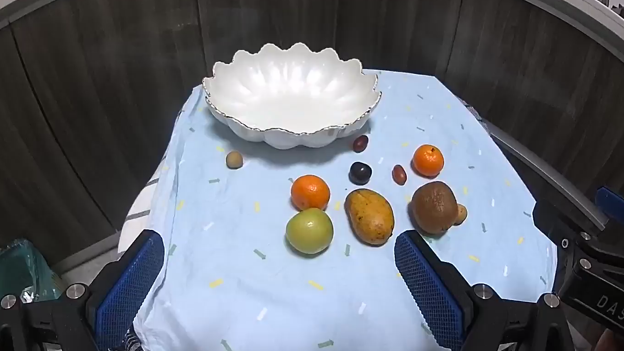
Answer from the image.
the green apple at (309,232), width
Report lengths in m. The green apple at (309,232): about 0.046 m.
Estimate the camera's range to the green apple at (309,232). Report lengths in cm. About 26.2 cm from the camera.
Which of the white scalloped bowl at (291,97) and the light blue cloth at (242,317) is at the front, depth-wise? That would be the light blue cloth.
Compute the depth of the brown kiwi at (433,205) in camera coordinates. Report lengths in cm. I'd say 27.4 cm.
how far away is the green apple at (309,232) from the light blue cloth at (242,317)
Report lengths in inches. Roughly 4.1 in in a straight line.
